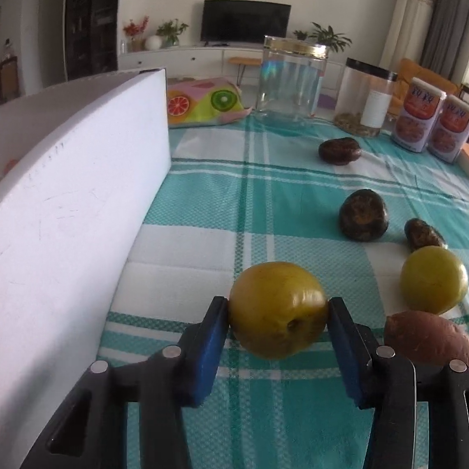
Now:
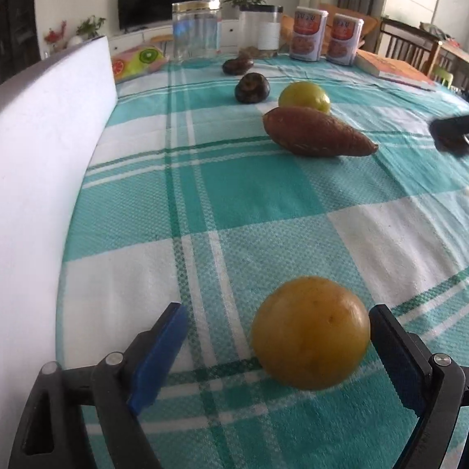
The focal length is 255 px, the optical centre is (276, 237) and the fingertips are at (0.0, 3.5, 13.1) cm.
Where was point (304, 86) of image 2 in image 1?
[438, 255]
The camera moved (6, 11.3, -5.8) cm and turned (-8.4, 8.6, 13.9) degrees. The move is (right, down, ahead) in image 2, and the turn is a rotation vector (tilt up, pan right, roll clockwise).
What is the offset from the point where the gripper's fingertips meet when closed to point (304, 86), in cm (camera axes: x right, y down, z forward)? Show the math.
In image 1: (438, 255)
Lens distortion: too large to triangulate
Depth by eye ≈ 20.6 cm
Right of the camera ≈ 2.7 cm
Down from the camera ≈ -14.1 cm
From the fingertips = (right, down, depth) - fingertips = (2.7, -14.1, 20.6) - (0.0, 3.5, 13.1) = (2.7, -17.6, 7.5) cm
Between the fingers? no
